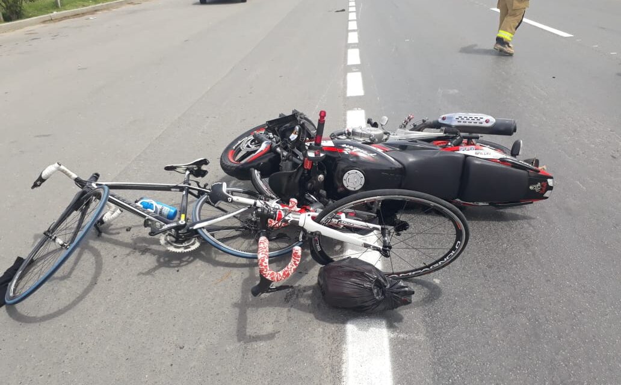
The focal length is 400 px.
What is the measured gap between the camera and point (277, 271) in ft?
10.4

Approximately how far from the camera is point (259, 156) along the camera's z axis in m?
3.76

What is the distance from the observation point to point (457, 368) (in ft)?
7.71

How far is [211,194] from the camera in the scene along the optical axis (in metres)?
3.28

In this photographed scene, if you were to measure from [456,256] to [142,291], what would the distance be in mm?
2332

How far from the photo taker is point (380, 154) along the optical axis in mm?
3240

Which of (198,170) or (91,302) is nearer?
(91,302)

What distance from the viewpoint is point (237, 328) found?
2.68m

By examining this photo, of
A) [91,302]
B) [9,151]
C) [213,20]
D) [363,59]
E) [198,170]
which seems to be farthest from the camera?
[213,20]

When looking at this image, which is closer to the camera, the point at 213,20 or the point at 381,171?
the point at 381,171

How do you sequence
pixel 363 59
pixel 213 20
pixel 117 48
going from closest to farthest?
1. pixel 363 59
2. pixel 117 48
3. pixel 213 20

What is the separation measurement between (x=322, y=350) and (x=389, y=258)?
40.8 inches

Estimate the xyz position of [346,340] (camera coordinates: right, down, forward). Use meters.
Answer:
(0.23, 0.93, 2.55)

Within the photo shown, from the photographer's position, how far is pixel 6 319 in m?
2.83

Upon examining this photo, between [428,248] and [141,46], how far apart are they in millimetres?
10480

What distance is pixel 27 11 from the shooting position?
16.4 meters

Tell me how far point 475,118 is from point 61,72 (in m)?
8.99

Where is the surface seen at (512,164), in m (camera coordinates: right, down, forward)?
(1.66, -0.23, 3.31)

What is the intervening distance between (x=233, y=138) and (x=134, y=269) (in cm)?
257

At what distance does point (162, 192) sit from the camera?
13.8 ft

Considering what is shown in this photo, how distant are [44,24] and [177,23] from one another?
212 inches

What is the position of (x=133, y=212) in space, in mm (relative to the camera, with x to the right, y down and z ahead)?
(-1380, 157, 3152)
